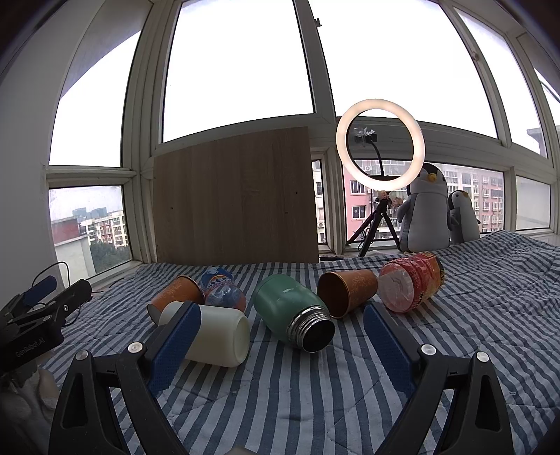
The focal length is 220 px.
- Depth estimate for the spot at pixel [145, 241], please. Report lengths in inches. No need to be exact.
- 29 in
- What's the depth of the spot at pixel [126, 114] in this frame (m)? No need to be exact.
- 0.60 m
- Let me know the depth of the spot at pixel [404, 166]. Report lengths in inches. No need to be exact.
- 23 in
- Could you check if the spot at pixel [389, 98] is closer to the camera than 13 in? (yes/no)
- no
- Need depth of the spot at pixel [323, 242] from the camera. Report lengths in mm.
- 733 mm
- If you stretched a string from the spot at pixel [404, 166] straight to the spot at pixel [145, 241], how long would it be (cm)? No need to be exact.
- 97 cm
